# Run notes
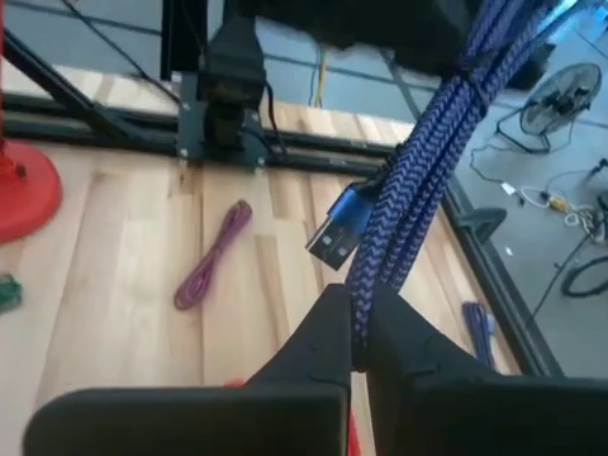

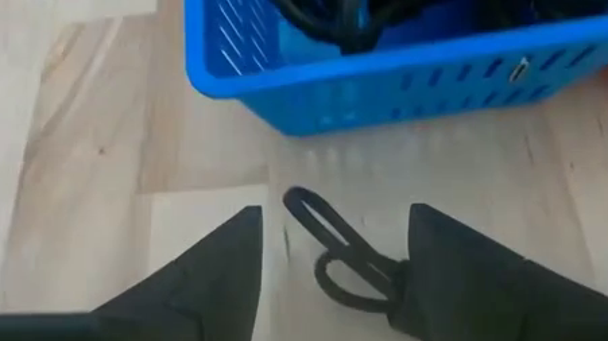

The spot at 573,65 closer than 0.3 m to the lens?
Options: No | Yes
Yes
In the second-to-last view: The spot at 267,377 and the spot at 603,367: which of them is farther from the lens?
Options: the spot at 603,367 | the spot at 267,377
the spot at 603,367
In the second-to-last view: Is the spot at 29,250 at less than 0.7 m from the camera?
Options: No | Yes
Yes
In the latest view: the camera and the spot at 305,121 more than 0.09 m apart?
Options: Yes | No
Yes
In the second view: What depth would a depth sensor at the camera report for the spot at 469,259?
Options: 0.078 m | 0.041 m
0.078 m
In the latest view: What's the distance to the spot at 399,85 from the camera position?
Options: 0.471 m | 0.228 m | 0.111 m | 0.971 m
0.111 m
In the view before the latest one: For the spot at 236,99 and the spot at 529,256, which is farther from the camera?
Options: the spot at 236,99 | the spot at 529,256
the spot at 529,256
